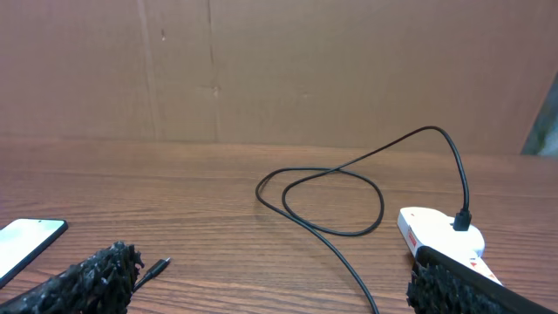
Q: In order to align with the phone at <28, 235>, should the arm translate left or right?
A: left
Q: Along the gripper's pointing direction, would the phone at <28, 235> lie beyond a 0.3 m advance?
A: no
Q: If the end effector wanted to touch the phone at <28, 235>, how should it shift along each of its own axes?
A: left: 0.316 m; down: 0.168 m; forward: 0.207 m
